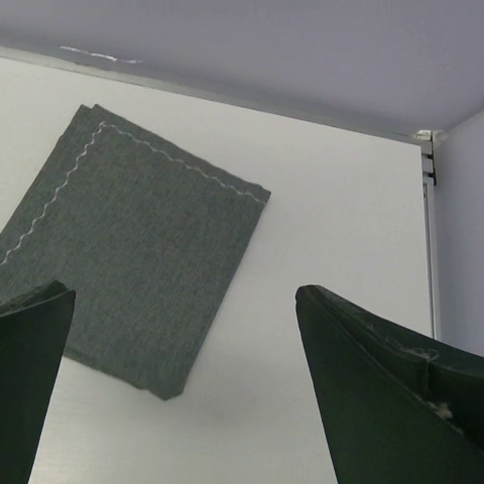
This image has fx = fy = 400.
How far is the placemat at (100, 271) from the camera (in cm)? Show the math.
Actual size ≈ 26.1 cm
Edges: (64, 352), (162, 139)
Size in pixels = √((162 − 64)² + (352 − 139)²) = 234 px
Distance = focal length × actual size / size in pixels = 400 × 26.1 / 234 = 44.6 cm
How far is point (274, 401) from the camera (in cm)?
43.8
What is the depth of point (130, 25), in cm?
44.7
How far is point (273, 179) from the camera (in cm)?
50.1
